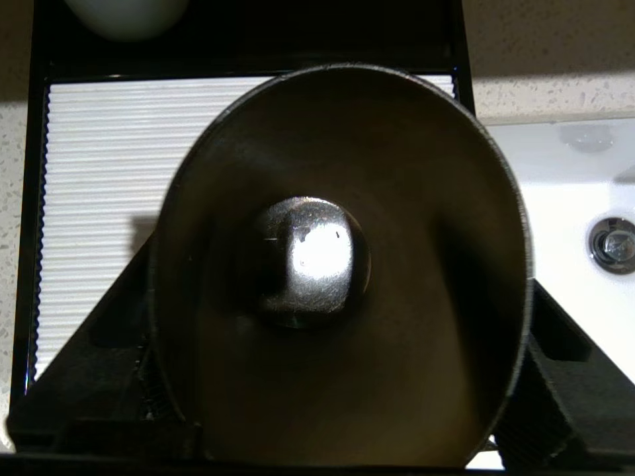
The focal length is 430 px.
Operator: What's the depth of the spot at pixel [526, 138] in this frame (centimeters)?
Robot: Estimated at 32.3 centimetres.
Operator: Please estimate how far the spot at pixel [604, 289] lies from the spot at pixel [122, 309]. I need it in centimeters.
Robot: It's about 48.2 centimetres.
Operator: What's the depth of the spot at pixel [604, 289] in this frame (centimeters)?
Robot: About 43.5 centimetres from the camera.
Operator: The spot at pixel [122, 251] is it farther from camera than the spot at pixel [592, 27]? True or false?
Robot: False.
